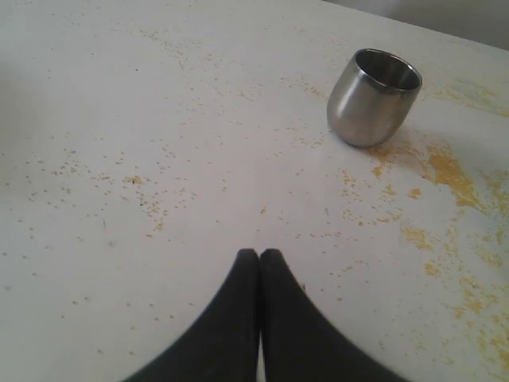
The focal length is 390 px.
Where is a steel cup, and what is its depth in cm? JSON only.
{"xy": [373, 97], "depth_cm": 33.6}
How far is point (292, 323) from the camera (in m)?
0.077
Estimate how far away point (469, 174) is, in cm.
39.7
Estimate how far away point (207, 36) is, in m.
0.469
